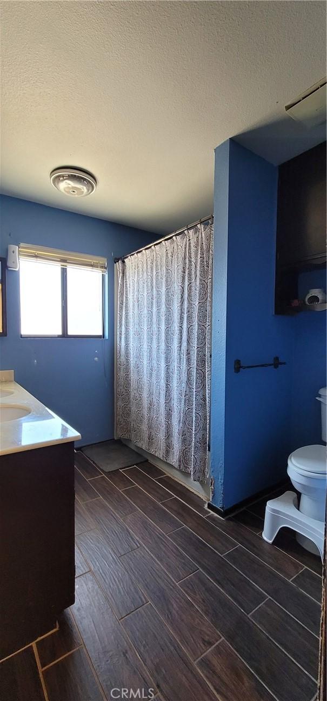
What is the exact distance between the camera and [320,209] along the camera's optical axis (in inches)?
71.4

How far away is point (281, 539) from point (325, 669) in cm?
125

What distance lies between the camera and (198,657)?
1.01 metres

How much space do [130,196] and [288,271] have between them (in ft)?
4.88

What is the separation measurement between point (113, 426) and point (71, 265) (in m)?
1.79

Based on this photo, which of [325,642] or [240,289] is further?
[240,289]

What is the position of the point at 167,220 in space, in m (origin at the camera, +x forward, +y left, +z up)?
(2.96, -0.04, 1.40)

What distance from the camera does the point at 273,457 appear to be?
2148mm

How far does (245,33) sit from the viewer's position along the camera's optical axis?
43.2 inches

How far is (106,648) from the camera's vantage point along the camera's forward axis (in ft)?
3.42

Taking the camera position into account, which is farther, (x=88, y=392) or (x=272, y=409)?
(x=88, y=392)

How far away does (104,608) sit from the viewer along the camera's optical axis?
1.20m

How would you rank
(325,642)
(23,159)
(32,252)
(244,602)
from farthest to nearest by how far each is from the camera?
(32,252) > (23,159) > (244,602) > (325,642)

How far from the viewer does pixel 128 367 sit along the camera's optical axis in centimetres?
290

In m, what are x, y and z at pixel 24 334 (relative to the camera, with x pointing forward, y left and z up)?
(2.57, 1.30, 0.15)

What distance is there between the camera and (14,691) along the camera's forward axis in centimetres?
91

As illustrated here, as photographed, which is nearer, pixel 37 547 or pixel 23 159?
pixel 37 547

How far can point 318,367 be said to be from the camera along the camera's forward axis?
7.01 ft

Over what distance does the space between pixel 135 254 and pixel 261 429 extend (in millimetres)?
1957

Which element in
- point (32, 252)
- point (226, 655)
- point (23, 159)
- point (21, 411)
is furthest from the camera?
point (32, 252)

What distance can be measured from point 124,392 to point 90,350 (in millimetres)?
579

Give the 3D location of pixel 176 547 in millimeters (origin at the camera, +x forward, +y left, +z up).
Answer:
(1555, -73, -1117)

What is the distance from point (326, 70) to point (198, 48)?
603 mm
